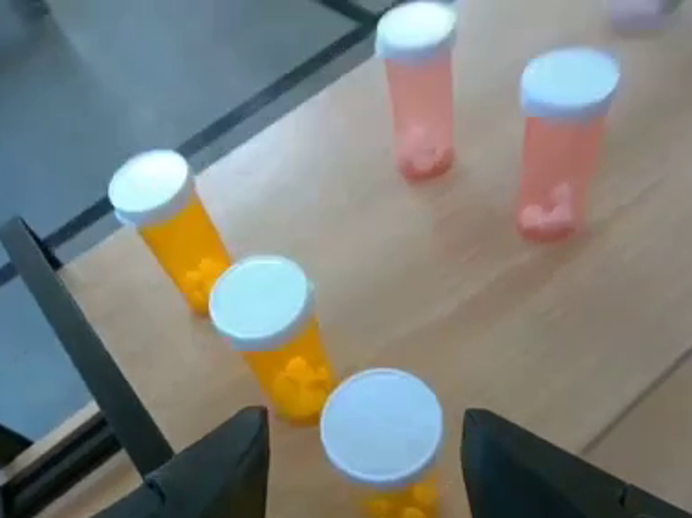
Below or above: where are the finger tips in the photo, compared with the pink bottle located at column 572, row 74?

below

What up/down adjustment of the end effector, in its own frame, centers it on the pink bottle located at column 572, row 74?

up 6.9 cm

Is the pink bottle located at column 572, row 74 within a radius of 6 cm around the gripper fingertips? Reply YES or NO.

NO

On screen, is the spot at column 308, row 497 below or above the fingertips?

below

